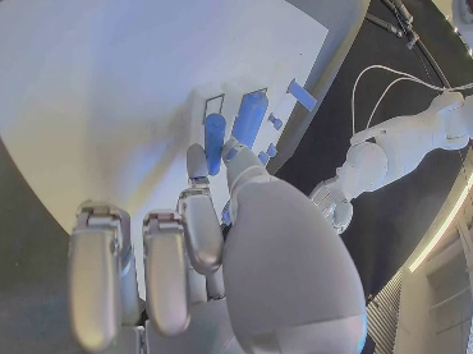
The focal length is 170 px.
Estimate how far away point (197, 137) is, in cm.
14.7
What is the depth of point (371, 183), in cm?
30.2
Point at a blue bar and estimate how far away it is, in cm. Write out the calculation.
Pixel: (253, 106)
Edges: (237, 113), (262, 121)
Size in pixels = √((262 − 237)² + (121 − 113)²) = 26 px
Real size ≈ 2.3 cm
Distance from the camera = focal length × real size / size in pixels = 170 × 2.3 / 26 = 15.0 cm
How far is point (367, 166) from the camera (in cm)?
30.0
